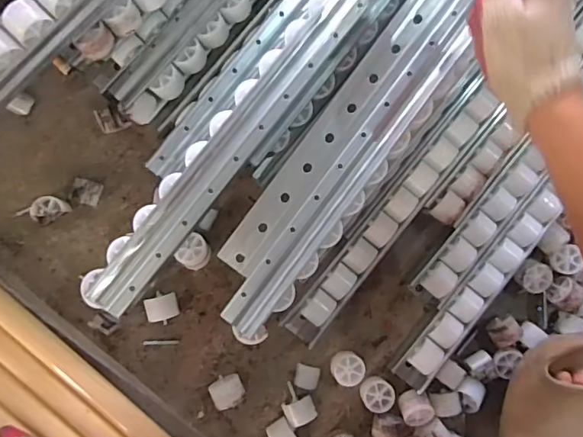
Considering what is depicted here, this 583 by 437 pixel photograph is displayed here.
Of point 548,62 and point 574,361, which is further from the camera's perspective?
point 574,361

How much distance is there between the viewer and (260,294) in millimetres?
462

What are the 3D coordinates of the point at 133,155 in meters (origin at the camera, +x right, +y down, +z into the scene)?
(-0.173, -0.069, 0.575)

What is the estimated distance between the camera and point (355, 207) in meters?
0.47

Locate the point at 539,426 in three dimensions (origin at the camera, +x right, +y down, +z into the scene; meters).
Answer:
(0.259, 0.217, 0.532)

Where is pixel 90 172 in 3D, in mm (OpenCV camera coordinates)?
(-218, -49, 568)

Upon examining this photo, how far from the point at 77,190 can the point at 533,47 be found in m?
0.45

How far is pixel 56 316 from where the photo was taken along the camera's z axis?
562 millimetres

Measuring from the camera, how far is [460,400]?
0.58 m

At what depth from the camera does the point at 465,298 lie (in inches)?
22.31

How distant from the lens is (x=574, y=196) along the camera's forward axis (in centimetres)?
36.8

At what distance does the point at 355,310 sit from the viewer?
0.59m

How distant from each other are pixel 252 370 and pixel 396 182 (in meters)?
0.26

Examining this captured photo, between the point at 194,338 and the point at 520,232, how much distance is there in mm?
380

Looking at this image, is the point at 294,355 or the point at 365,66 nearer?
the point at 365,66

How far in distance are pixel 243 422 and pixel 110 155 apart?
1.080ft

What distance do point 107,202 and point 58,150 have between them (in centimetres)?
7.5

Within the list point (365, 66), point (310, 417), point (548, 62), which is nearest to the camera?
point (548, 62)

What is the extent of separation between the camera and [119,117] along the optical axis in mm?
555

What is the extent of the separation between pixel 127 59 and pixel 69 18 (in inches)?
3.28

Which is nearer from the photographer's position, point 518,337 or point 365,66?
point 365,66

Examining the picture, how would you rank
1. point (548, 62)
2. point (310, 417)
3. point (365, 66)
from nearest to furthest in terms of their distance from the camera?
point (548, 62) < point (365, 66) < point (310, 417)

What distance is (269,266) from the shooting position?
46.4 centimetres
